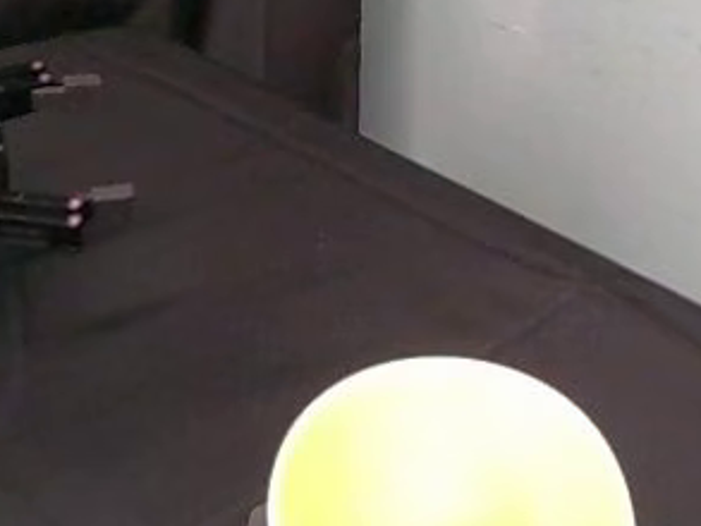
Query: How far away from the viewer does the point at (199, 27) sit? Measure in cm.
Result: 94.7 centimeters
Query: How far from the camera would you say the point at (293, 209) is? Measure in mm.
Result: 617 millimeters
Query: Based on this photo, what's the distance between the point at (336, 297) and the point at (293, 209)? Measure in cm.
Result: 10.5 centimeters
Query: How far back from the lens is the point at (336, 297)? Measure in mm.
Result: 533 millimeters
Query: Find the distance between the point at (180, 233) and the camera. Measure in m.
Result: 0.590 meters
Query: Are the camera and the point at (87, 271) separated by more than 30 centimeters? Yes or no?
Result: yes
